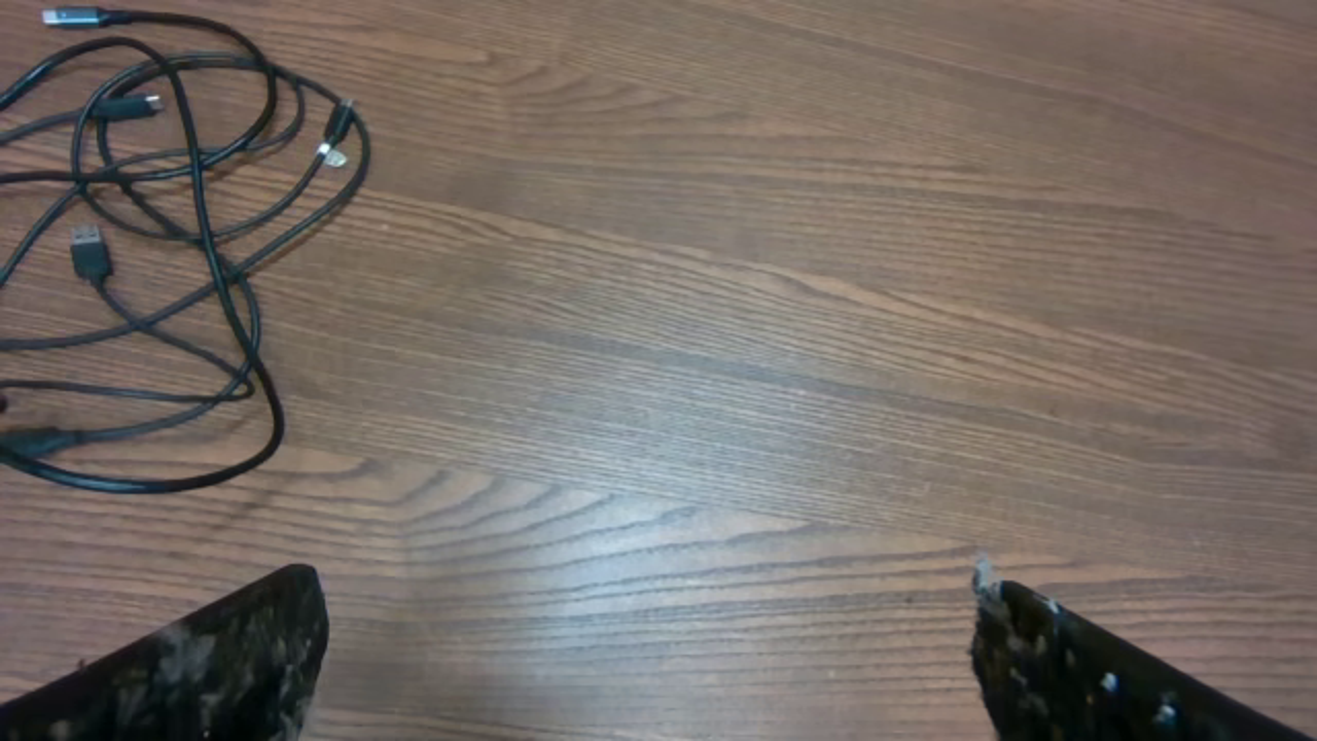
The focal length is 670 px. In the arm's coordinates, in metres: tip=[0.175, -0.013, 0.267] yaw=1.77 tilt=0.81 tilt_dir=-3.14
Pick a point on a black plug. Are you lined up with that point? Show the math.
Black plug: at (89, 248)
Going straight down, the gripper lands at: (550, 602)
Offset right in the picture ≈ -0.253 m
Offset up in the picture ≈ 0.175 m
Picture right, in the arm's axes = (cos(yaw), sin(yaw)) = (cos(1.77), sin(1.77)) = (-0.198, 0.980)
Picture up, in the arm's axes = (-sin(yaw), cos(yaw)) = (-0.980, -0.198)
Move = offset right × picture right + offset up × picture up = -0.253 × (-0.198, 0.980) + 0.175 × (-0.980, -0.198) = (-0.121, -0.283) m
New position = tip + move = (0.175, -0.013) + (-0.121, -0.283) = (0.054, -0.296) m
Length of the move = √((-0.121)² + (-0.283)²) = 0.308 m
Lined up (within 0.02 m)? 0.308 ≥ 0.02, so no
